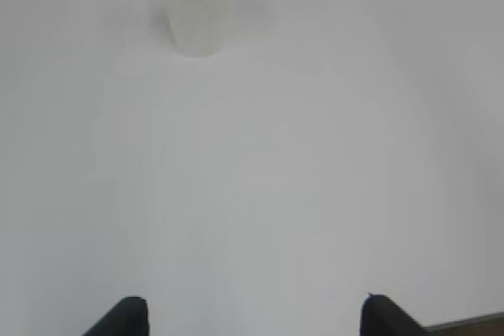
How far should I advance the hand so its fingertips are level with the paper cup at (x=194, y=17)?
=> ~15.9 inches
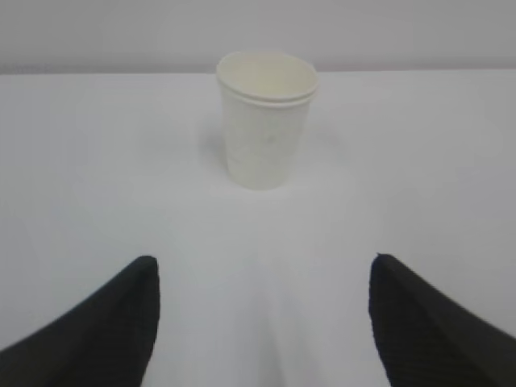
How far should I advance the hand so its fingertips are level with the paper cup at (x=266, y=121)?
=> ~6.5 inches
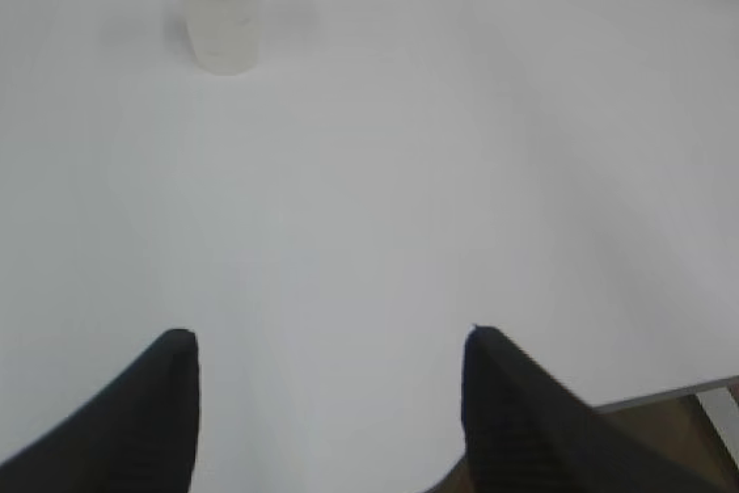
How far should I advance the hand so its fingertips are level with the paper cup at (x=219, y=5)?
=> ~15.5 inches
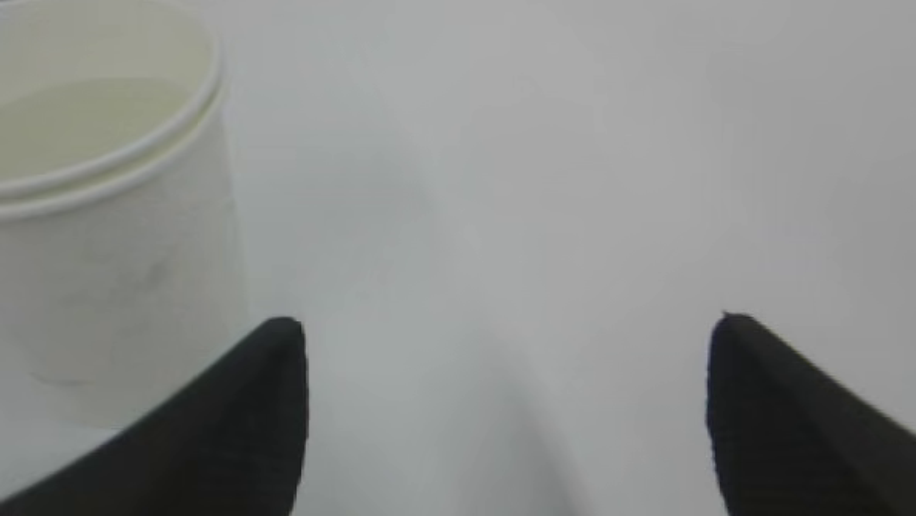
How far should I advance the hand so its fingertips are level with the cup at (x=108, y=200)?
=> ~1.1 inches
